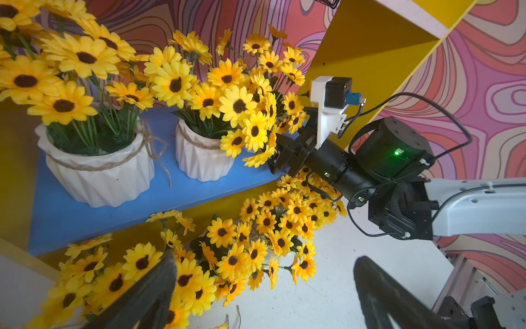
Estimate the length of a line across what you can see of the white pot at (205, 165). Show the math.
Physical size ≈ 8.3 cm
Edge pixels: (176, 143), (228, 171)
Apparent size = √((228 - 176)² + (171 - 143)²) = 59 px
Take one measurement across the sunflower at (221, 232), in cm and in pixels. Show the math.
Physical size ≈ 3.5 cm
Edge pixels: (208, 231), (235, 234)
Apparent size = √((235 - 208)² + (234 - 231)²) = 27 px
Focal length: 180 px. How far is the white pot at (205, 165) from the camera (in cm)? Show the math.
Depth = focal length · physical size / apparent size = 180 · 8.3 / 59 = 25.3 cm
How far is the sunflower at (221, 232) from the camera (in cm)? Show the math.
Depth = focal length · physical size / apparent size = 180 · 3.5 / 27 = 23.3 cm
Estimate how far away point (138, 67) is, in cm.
19.9
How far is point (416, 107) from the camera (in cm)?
63.1
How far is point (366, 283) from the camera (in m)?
0.084
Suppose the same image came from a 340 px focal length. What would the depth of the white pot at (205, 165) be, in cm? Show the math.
Depth = focal length · physical size / apparent size = 340 · 8.3 / 59 = 47.8 cm
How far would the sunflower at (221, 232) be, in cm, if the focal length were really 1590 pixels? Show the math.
Depth = focal length · physical size / apparent size = 1590 · 3.5 / 27 = 206.1 cm
